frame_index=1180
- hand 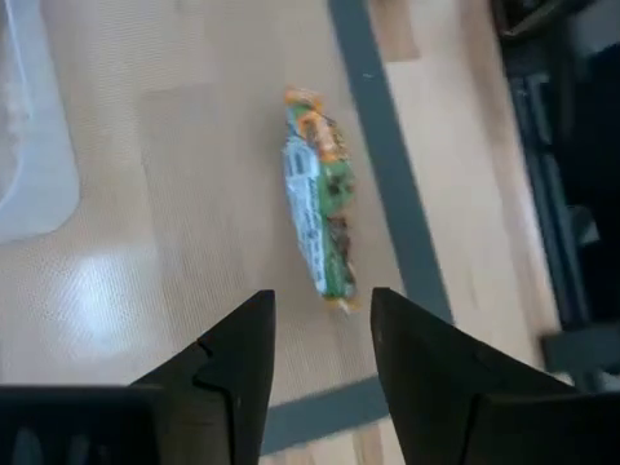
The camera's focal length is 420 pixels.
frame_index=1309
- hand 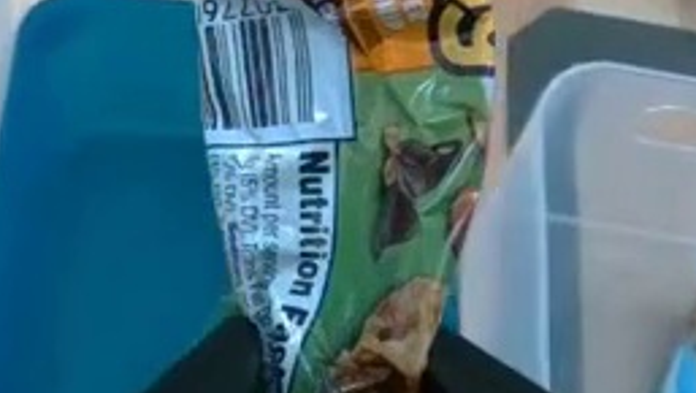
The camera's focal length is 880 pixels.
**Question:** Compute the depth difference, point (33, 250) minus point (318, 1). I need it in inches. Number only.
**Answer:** 6.7

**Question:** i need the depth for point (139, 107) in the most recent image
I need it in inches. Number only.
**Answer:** 11.7

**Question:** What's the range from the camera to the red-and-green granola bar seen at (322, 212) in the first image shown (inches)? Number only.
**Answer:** 9.2

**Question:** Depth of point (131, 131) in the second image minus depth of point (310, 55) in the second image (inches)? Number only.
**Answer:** 8.4

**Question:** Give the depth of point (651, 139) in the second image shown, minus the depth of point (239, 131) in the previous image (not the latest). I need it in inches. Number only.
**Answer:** 4.0

